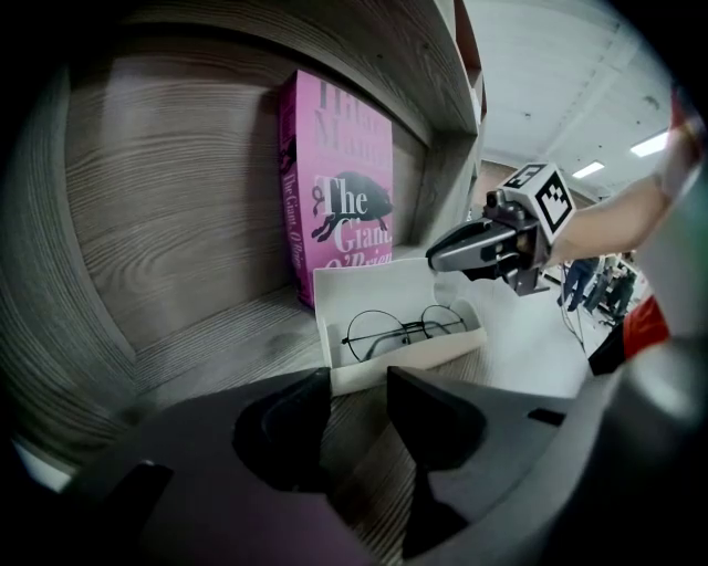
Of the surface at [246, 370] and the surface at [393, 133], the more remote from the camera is the surface at [393, 133].
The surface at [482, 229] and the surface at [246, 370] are 295 millimetres apart.
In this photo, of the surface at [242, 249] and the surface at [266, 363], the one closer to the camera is the surface at [266, 363].
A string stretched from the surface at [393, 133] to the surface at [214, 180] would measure 317 millimetres.
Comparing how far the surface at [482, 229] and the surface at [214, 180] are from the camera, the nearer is the surface at [214, 180].
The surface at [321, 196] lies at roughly 150 millimetres from the camera.
